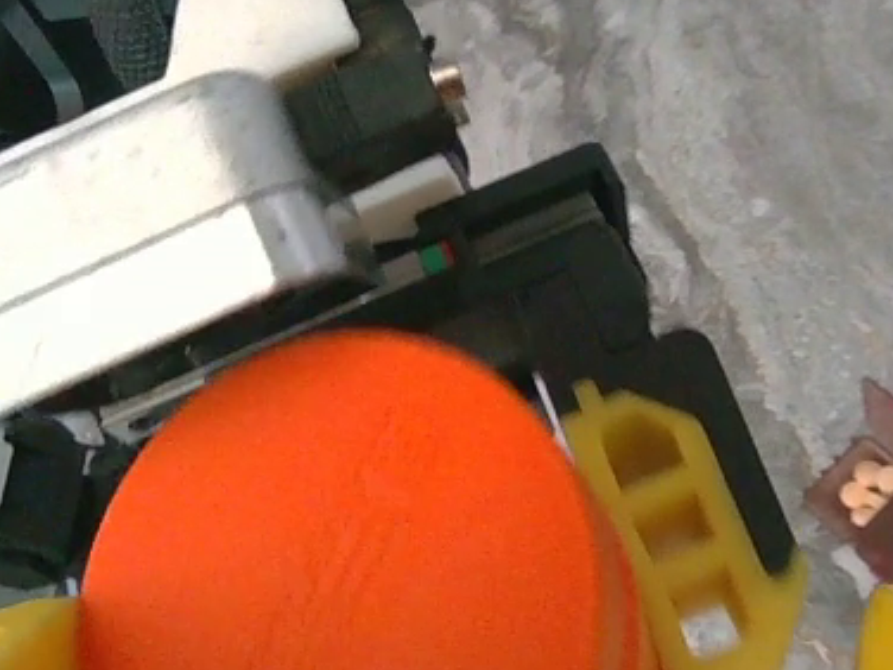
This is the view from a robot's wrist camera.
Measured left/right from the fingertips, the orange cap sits 0.4 inches left.
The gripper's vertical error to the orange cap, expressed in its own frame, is 0.4 inches up.
